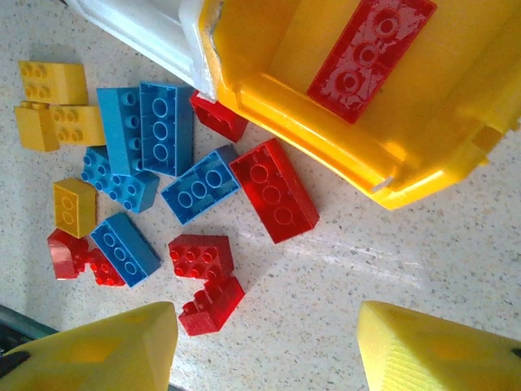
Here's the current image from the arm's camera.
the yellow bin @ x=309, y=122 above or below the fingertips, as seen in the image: Above
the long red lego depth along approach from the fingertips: 10.6 centimetres
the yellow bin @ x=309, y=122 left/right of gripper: Right
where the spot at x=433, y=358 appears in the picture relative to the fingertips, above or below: Below
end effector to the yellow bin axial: 9.9 centimetres
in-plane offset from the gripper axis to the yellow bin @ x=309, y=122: Right 2.3 centimetres / up 3.4 centimetres
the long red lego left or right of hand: Right
